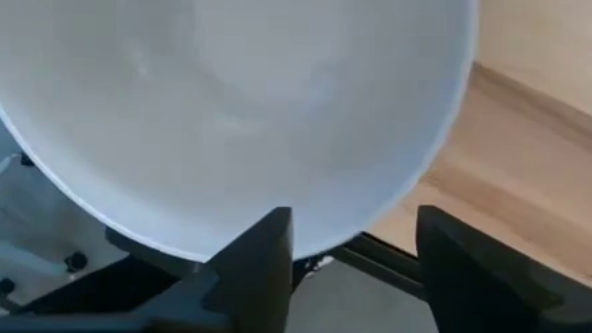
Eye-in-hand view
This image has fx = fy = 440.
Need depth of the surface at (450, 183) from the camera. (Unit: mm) 196 mm
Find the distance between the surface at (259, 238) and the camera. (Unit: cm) 8.6 cm
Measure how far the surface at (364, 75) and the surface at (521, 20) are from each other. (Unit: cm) 6.4 cm
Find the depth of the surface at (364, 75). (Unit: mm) 165 mm
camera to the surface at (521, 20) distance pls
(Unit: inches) 6.3 in
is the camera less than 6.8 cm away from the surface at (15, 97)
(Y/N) N
